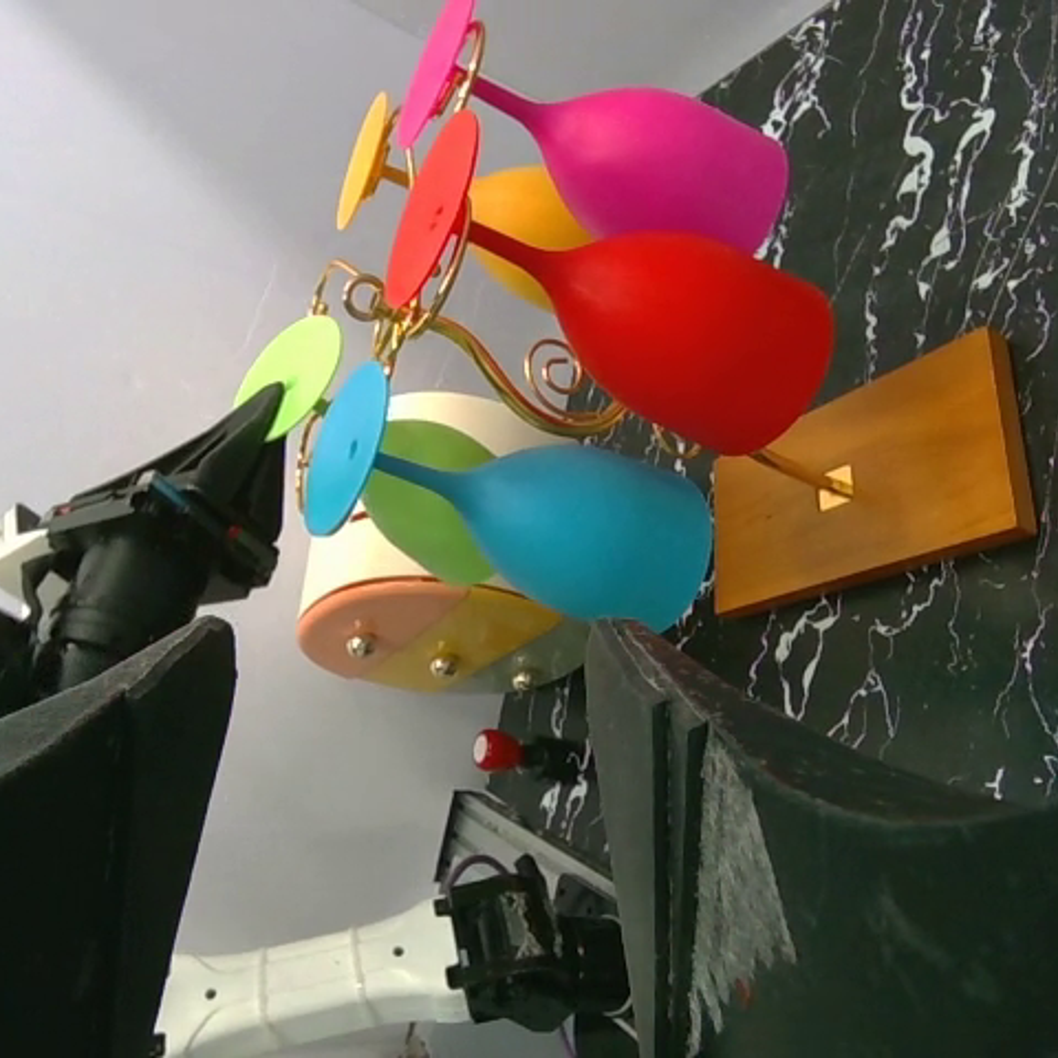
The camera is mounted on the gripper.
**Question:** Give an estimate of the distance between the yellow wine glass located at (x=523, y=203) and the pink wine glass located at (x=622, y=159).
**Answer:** About 4.1 in

